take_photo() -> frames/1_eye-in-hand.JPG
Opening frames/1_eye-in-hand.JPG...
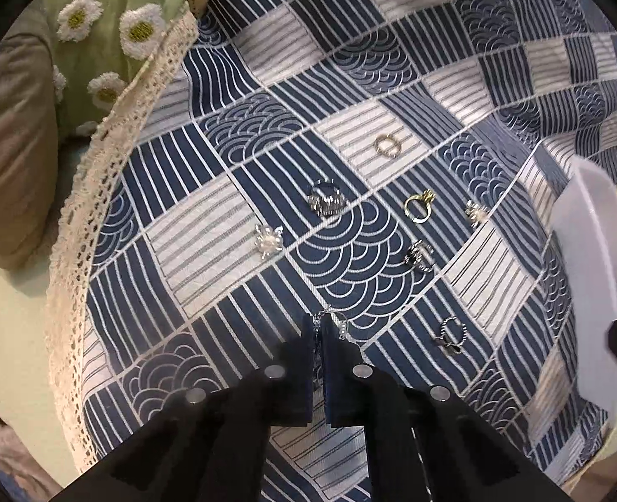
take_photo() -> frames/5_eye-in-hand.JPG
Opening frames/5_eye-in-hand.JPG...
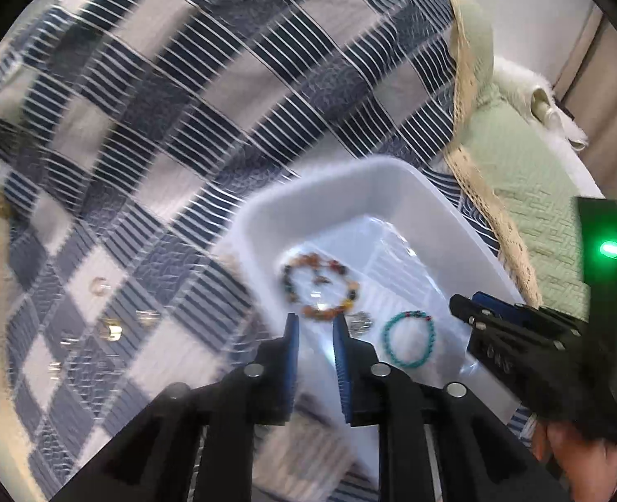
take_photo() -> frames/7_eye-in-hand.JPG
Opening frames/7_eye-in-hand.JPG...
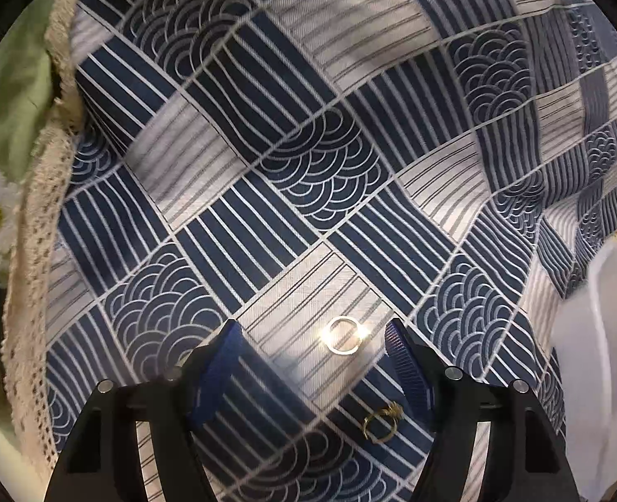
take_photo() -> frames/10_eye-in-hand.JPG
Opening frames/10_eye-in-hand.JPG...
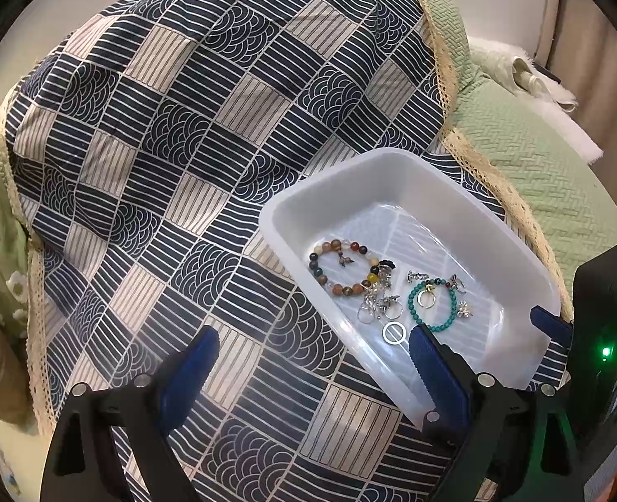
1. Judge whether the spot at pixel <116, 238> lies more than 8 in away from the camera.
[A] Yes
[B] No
[A] Yes
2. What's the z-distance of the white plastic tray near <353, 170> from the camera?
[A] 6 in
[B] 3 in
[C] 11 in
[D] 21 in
[C] 11 in
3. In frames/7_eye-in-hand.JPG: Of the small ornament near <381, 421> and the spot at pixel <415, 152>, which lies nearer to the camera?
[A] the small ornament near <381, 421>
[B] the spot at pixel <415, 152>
[A] the small ornament near <381, 421>
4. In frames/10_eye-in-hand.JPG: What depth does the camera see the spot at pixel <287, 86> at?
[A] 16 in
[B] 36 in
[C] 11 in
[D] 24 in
[C] 11 in
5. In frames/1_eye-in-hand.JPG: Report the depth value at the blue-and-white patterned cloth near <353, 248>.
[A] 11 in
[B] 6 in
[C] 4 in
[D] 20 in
[B] 6 in
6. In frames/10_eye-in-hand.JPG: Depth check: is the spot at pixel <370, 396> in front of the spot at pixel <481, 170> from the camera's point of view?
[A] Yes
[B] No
[A] Yes
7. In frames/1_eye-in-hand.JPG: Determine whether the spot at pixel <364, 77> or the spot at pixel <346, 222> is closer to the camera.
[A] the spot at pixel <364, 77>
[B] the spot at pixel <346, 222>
[B] the spot at pixel <346, 222>
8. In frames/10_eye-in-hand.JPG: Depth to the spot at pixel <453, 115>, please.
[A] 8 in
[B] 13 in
[B] 13 in
